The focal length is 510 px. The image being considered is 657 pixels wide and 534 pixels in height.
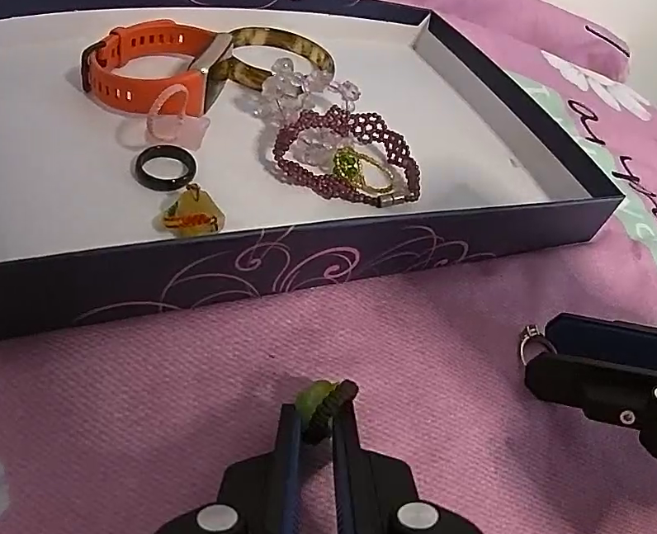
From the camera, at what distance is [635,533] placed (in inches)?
5.13

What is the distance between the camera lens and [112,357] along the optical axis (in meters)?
0.123

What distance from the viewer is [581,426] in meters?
0.155

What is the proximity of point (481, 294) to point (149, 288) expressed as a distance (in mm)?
116

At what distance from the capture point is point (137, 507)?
10.2 centimetres

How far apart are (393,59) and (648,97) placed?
1.970 feet

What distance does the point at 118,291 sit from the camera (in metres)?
0.121

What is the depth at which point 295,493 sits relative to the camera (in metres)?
0.086

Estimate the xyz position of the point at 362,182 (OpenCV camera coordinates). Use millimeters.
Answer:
(14, -33, 198)

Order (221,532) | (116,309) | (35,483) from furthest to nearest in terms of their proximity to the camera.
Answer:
(116,309) → (35,483) → (221,532)

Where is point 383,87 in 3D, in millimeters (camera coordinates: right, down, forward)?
(30, -97, 263)

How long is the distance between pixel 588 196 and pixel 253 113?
0.163 metres

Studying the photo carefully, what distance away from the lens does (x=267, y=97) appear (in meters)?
0.199

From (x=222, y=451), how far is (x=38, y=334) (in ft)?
0.193

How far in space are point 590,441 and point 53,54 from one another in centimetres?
28.0

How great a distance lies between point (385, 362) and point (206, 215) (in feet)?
0.228

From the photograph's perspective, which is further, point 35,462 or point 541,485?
point 541,485

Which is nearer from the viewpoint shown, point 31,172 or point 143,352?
point 143,352

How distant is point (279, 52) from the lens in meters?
0.260

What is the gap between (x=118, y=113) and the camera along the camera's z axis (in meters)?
0.186

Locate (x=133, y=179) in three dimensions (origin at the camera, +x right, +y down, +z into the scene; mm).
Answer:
(-68, -31, 166)

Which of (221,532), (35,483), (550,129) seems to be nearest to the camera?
(221,532)

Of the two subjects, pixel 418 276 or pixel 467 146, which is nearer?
pixel 418 276
